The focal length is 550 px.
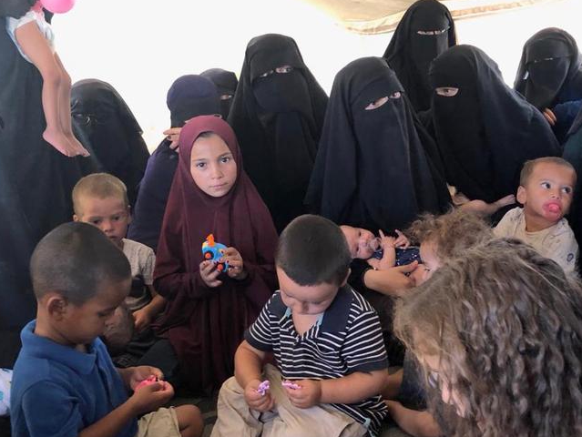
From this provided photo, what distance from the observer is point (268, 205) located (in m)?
3.29

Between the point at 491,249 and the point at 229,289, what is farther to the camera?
the point at 229,289

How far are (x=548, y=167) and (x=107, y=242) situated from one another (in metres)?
1.89

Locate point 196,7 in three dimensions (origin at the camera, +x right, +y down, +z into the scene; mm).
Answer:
(-758, -1687, 4385)

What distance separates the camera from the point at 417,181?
2810mm

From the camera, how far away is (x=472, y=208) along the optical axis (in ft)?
9.56

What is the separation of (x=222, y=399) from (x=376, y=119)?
1.48m

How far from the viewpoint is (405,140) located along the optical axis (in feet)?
8.83

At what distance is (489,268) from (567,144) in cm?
204

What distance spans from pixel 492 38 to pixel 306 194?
305 centimetres

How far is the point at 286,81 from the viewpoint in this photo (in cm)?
311

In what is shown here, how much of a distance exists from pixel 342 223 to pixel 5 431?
1.73 meters

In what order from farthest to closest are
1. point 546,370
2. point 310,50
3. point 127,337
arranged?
point 310,50
point 127,337
point 546,370

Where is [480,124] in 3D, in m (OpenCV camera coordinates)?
(1.04, -0.52, 3.00)

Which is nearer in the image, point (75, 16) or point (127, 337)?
point (127, 337)

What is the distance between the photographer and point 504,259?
1.08m

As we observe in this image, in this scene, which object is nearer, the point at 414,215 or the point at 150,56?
the point at 414,215

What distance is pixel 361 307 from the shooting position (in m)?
1.87

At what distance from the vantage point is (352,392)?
1.81 meters

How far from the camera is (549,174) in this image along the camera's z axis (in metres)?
2.42

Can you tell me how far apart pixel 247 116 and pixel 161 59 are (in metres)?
1.45

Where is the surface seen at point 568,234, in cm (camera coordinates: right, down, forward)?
(120, 7, 236)

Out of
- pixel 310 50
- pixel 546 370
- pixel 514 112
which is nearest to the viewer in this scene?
pixel 546 370
